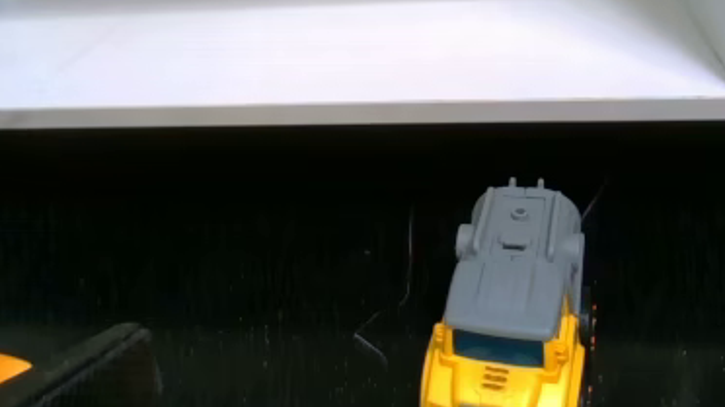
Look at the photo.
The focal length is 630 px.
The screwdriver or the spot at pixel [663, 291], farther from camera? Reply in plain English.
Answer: I can't spot any screwdriver.
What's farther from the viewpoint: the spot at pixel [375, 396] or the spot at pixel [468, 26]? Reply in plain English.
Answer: The spot at pixel [468, 26].
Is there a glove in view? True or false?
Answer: false
